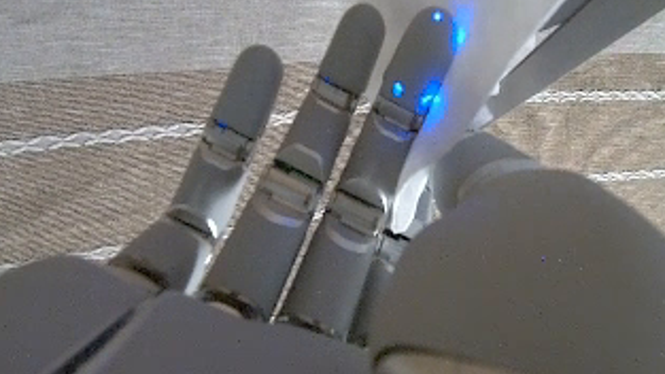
| the spot at (22, 215) camera range (meters) | 0.466 |
| the spot at (224, 35) distance from lens (meters) | 0.493 |
| the spot at (86, 198) camera range (meters) | 0.479 |
| distance camera to the spot at (111, 156) (meters) | 0.480 |
| the spot at (515, 126)/the spot at (117, 188) closer to camera | spot at (117, 188) |
| distance camera to the spot at (294, 96) (meters) | 0.517 |
